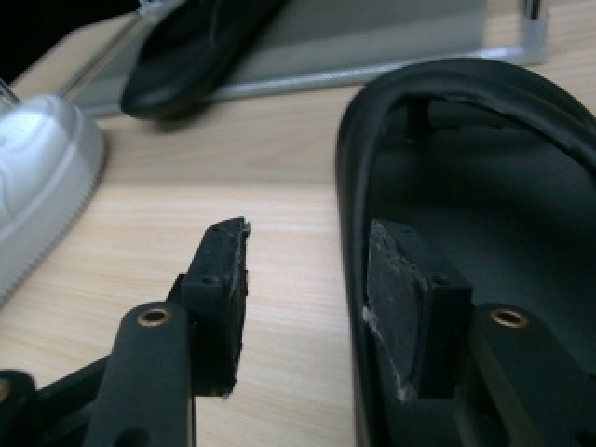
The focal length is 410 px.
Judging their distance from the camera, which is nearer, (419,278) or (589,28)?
(419,278)

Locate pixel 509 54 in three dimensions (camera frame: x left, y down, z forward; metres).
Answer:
(-0.122, -0.098, 0.242)

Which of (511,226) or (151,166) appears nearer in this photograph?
(511,226)

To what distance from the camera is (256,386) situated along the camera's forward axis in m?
0.169

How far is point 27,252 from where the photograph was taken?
0.264m

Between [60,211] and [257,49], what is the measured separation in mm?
218

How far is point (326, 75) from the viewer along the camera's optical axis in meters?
0.295

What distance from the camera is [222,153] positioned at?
28.5 cm

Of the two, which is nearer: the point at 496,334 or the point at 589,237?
the point at 496,334

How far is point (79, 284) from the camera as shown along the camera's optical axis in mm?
245

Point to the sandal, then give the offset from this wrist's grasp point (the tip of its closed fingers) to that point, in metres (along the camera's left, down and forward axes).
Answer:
(511,259), offset (-0.083, 0.006, 0.054)

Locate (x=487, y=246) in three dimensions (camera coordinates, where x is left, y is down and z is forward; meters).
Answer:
(-0.078, 0.010, 0.173)

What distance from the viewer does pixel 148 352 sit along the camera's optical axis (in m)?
0.060

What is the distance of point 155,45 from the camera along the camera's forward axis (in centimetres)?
36.6

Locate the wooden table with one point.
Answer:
(159, 231)

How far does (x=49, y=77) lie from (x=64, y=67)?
0.024m

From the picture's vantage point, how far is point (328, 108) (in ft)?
0.914

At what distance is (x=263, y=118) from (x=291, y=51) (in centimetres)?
8.3

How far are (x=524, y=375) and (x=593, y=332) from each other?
0.093 m
